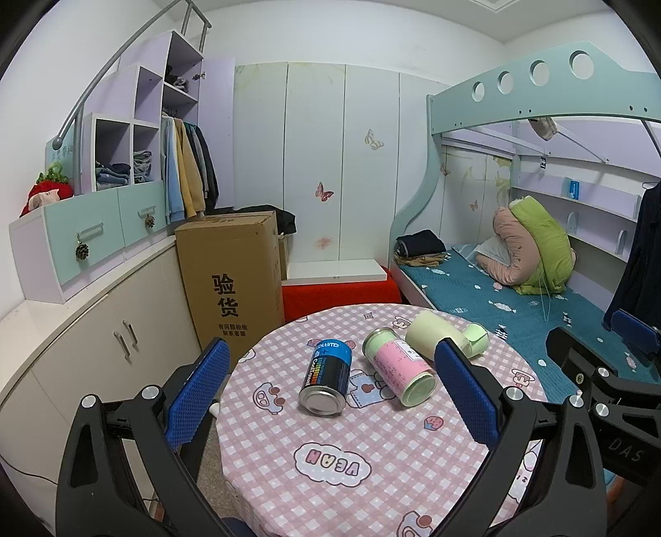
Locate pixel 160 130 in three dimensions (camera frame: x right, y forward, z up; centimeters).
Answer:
(-85.0, 92.2, 69.3)

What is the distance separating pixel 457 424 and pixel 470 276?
4.666 feet

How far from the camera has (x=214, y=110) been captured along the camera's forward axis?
4.388 ft

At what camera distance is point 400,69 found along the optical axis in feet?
4.62

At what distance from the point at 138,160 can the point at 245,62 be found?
1082 mm

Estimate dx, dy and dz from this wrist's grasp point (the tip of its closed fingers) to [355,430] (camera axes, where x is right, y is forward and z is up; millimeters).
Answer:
(35, 174, -190)

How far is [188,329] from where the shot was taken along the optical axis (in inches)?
44.01

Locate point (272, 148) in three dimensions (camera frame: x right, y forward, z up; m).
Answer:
(-0.392, 1.561, 0.815)

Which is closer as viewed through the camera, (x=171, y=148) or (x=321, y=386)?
(x=321, y=386)

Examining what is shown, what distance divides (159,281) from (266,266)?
1.584 ft

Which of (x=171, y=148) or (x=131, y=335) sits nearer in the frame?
(x=131, y=335)

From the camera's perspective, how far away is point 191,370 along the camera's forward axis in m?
0.08

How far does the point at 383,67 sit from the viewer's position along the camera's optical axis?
4.599 ft

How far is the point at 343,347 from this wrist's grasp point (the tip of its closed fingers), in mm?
282

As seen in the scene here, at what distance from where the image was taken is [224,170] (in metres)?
1.51

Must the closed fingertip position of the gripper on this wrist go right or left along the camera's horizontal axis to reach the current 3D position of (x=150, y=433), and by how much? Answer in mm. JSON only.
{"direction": "left", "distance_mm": 48}

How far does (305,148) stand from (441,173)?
101.8 centimetres

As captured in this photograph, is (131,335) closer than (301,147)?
Yes

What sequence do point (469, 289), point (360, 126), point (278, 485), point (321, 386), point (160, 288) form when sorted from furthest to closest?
point (360, 126)
point (469, 289)
point (160, 288)
point (321, 386)
point (278, 485)

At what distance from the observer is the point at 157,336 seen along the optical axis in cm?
83.6

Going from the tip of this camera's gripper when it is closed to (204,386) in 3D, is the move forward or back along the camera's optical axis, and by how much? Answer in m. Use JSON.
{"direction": "back", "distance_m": 0.047}

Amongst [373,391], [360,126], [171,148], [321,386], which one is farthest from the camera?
[360,126]

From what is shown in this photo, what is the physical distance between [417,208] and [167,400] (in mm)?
1921

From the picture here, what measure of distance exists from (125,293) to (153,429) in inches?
35.09

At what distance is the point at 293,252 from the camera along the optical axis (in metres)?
1.84

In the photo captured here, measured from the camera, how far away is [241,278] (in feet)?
3.61

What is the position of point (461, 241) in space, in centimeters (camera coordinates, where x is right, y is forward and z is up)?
(110.0, 193.8, 22.9)
